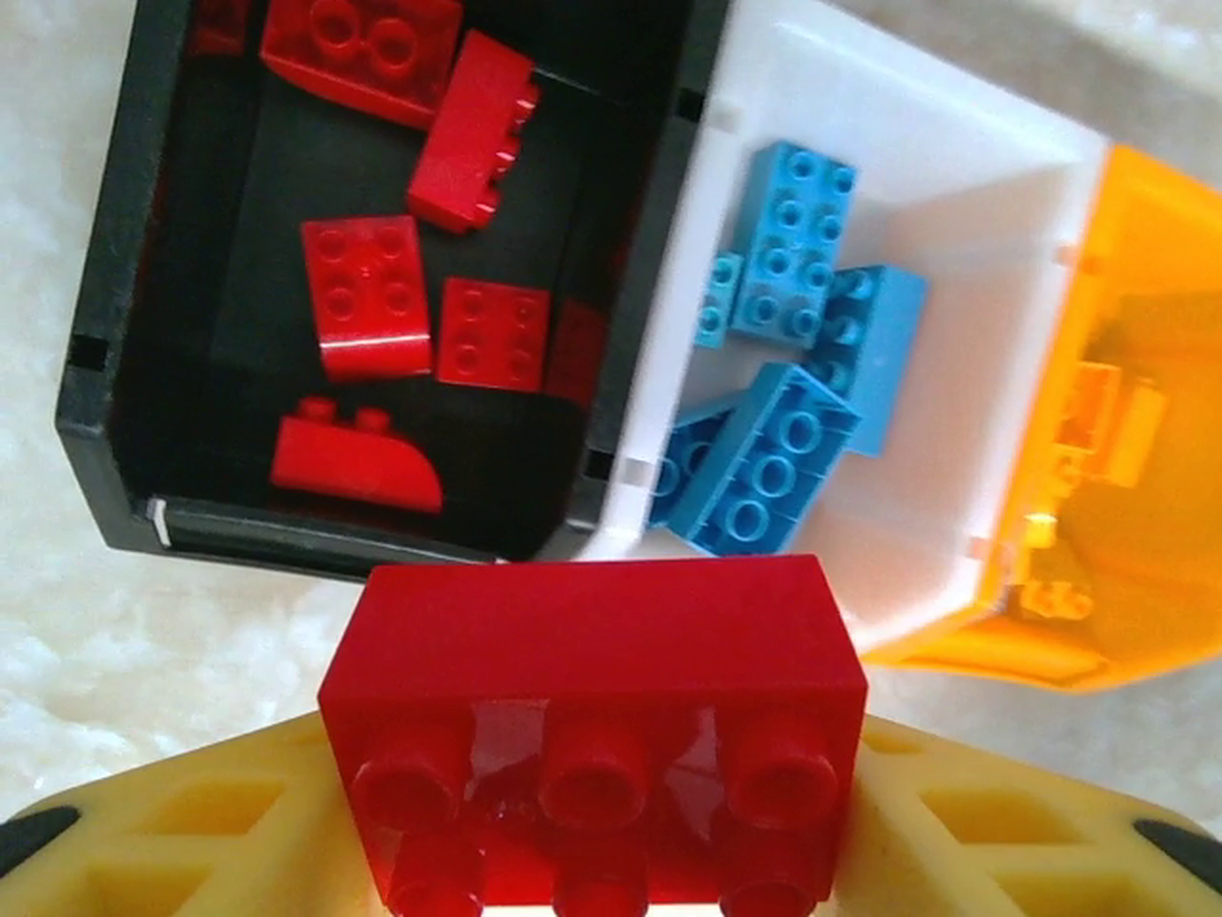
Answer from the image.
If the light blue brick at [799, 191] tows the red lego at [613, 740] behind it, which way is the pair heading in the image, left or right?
right
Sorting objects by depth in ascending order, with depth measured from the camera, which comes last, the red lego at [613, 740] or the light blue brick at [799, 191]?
the light blue brick
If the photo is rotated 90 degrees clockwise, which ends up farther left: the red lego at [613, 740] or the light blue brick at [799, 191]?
the red lego
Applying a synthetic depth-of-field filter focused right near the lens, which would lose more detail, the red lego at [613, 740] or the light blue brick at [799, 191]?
the light blue brick
